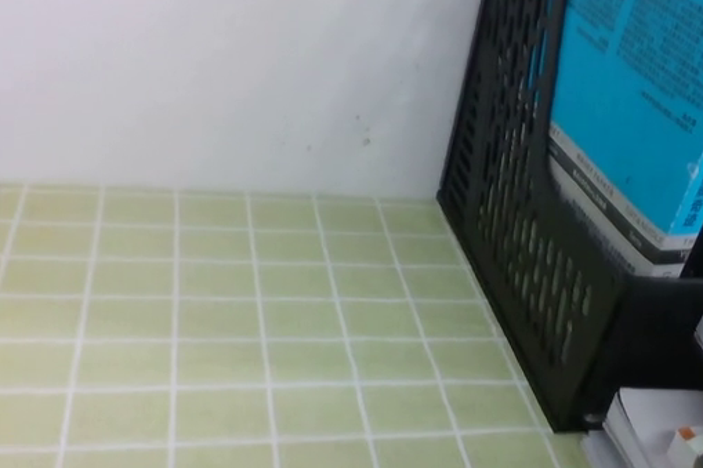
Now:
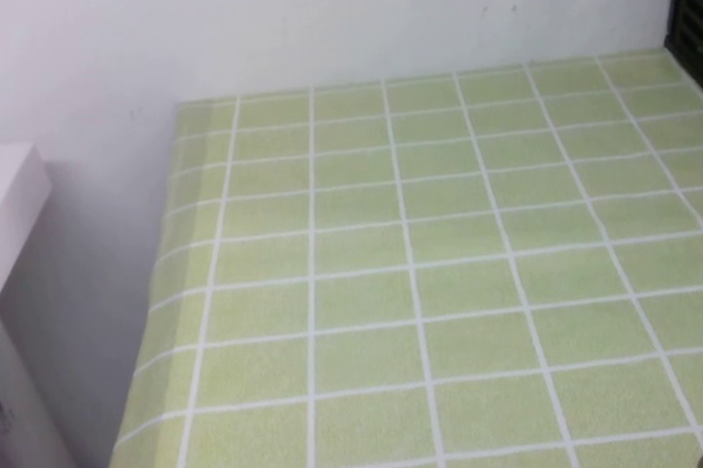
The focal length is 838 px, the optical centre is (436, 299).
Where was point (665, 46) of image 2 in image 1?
[436, 199]
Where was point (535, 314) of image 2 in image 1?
[281, 446]
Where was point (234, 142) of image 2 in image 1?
[13, 234]
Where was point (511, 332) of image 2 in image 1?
[256, 462]
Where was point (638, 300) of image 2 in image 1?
[373, 441]
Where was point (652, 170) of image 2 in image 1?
[406, 317]
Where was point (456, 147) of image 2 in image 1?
[237, 269]
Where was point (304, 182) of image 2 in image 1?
[80, 287]
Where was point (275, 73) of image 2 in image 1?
[68, 168]
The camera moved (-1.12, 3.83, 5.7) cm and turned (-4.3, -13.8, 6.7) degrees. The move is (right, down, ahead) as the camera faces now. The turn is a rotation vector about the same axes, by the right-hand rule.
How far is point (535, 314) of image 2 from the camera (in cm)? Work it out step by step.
In image 1: (281, 446)
Lens distortion: small
Without the rotation = (281, 446) rotated by (4.3, 13.8, -6.7) degrees = (499, 385)
Shift in y = 385 - 314 = 71 px
Pixels from centre = 385 - 299 = 86 px
Depth = (focal length × move down - pixels from centre × move ahead) / shift = (838 × 3.83 - 86 × 5.7) / 71 = (3209.54 - 490.2) / 71 = 2719.34 / 71 = 38.3 cm
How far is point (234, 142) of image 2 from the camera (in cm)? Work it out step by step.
In image 1: (13, 234)
Lens distortion: small
Without the rotation = (13, 234) rotated by (4.3, 13.8, -6.7) degrees = (233, 213)
Shift in y = 213 - 142 = 71 px
Pixels from centre = 213 - 299 = -86 px
Depth = (focal length × move down - pixels from centre × move ahead) / shift = (838 × 3.83 - (-86) × 5.7) / 71 = (3209.54 - (-490.2)) / 71 = 3699.74 / 71 = 52.1 cm
